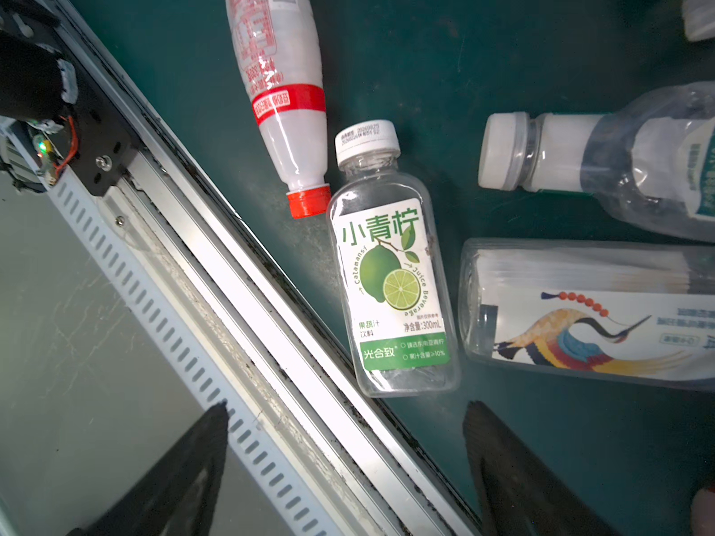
Which side of the bird-print bottle seen at (x=607, y=316) is its far side from the gripper, left or right, as the camera sees it?
Answer: Right.
If the lime-label bottle seen at (x=393, y=288) and the bird-print bottle seen at (x=607, y=316) swapped places, which way would the lime-label bottle seen at (x=393, y=288) have to move across the image, right or left?
Answer: Right.
